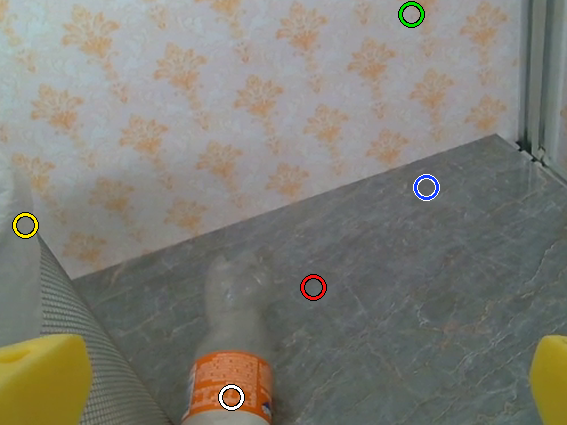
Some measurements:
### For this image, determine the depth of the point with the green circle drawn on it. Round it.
Depth: 49 centimetres.

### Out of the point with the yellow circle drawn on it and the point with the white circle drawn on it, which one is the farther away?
the point with the white circle drawn on it

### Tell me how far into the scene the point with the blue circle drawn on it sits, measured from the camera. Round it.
The camera is 56 centimetres from the point with the blue circle drawn on it.

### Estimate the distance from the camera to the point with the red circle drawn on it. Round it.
Looks like 49 centimetres.

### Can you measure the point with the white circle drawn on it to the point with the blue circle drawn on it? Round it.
35 centimetres

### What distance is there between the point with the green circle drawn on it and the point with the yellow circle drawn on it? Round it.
Roughly 45 centimetres.

